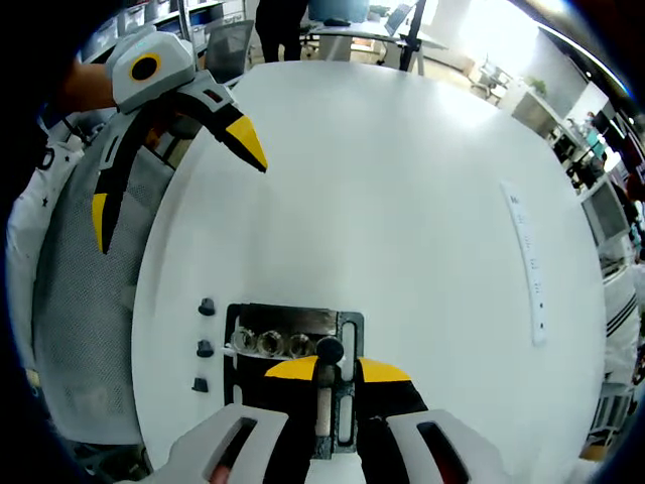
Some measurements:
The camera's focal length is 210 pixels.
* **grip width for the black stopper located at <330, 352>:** 18 mm
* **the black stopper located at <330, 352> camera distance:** 133 mm
